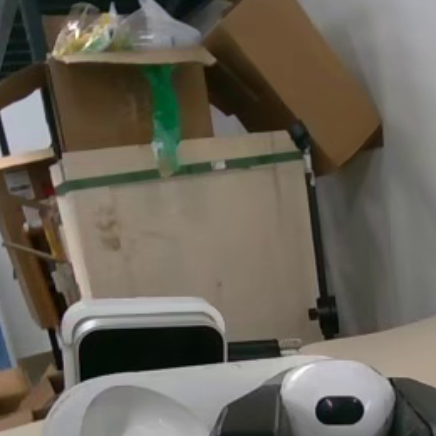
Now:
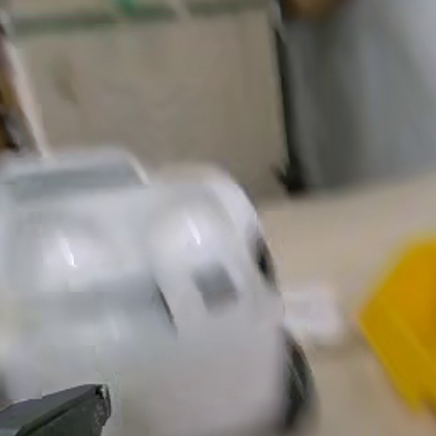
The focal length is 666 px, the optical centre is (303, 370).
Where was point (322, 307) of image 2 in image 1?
out of view
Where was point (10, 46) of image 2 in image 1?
[60, 201]
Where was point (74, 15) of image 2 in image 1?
[122, 173]
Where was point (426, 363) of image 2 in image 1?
out of view
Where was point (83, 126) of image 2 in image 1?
[125, 271]
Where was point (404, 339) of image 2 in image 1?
out of view
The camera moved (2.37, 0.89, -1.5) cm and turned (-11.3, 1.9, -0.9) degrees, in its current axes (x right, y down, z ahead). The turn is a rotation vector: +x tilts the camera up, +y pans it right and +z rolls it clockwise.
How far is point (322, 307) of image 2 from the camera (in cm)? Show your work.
Same point in image 1: out of view, so can't triangulate
Depth ≈ 49.8 cm
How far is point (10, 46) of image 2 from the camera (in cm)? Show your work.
Same point in image 1: (60, 201)
Lens distortion: too large to triangulate
Depth ≈ 92.1 cm
